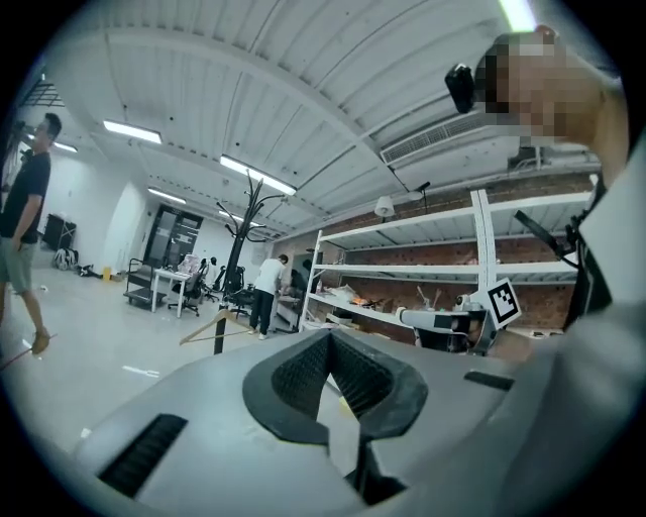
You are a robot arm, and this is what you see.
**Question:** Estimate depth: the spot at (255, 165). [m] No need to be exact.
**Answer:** I'd estimate 2.3 m.

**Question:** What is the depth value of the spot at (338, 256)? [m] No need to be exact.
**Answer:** Estimated at 2.8 m.

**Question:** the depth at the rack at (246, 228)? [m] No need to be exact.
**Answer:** 0.8 m or so.

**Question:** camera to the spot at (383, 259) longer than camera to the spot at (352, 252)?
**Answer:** no

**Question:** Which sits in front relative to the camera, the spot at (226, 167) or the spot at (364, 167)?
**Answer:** The spot at (364, 167), I think.

